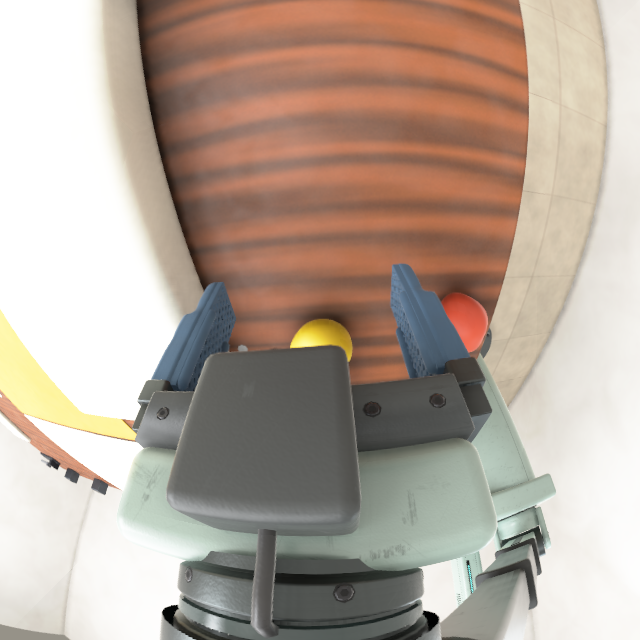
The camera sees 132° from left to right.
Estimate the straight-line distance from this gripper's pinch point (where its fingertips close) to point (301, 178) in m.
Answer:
0.074

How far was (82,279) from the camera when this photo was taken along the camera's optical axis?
0.451 ft

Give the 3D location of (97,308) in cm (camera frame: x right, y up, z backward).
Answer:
(-15.9, 0.8, -15.3)

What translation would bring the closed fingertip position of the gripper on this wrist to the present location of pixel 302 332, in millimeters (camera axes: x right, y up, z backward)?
(-7, -25, -50)

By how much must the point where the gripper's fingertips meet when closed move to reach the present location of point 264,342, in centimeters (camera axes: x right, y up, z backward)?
(-4.4, -3.6, -9.0)

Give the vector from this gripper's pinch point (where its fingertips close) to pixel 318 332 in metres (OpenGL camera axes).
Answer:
(0.005, -0.025, -0.046)

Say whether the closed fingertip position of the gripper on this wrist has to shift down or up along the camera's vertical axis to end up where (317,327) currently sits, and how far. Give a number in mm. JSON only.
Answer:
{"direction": "down", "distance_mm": 21}

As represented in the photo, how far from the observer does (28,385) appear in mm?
330

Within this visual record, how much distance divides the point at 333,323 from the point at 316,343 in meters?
0.025

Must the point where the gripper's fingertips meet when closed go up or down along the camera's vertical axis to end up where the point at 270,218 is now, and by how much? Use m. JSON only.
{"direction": "up", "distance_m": 0.053}

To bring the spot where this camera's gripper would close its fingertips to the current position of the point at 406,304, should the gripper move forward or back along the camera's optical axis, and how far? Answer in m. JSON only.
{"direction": "back", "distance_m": 0.040}

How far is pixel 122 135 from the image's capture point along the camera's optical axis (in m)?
0.096

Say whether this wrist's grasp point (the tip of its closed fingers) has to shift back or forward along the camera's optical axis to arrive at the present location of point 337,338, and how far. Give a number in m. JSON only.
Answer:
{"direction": "forward", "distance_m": 0.048}

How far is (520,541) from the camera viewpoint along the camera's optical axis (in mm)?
380

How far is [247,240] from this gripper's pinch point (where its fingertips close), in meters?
0.067

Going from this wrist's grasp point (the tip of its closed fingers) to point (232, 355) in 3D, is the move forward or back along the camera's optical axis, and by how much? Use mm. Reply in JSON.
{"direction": "back", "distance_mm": 100}

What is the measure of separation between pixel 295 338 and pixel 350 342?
44 millimetres

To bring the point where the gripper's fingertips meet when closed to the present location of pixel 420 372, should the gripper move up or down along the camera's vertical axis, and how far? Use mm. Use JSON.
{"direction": "down", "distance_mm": 37}

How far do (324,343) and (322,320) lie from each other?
0.022m

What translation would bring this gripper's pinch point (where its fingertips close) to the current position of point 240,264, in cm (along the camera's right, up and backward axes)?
(-5.3, 2.6, -4.1)
